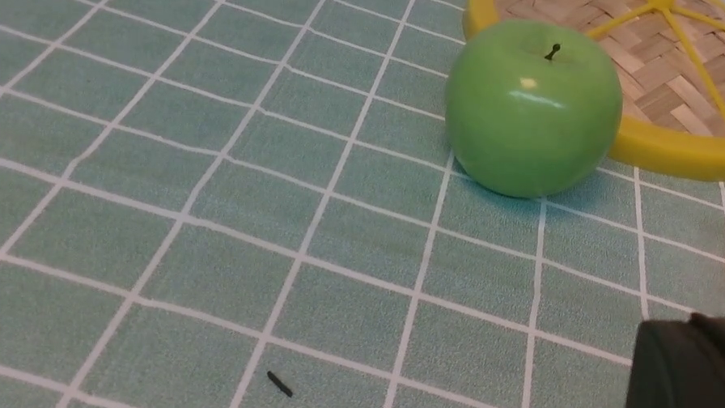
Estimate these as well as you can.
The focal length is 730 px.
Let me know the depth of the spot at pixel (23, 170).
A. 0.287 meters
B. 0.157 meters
A
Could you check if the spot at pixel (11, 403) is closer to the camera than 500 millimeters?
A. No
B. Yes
B
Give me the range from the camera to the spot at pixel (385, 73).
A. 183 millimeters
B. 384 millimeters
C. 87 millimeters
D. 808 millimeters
B
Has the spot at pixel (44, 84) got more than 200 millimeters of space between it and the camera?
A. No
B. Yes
B
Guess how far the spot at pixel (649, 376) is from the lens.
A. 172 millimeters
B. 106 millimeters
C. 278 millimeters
B
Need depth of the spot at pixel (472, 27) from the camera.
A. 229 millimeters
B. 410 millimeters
B
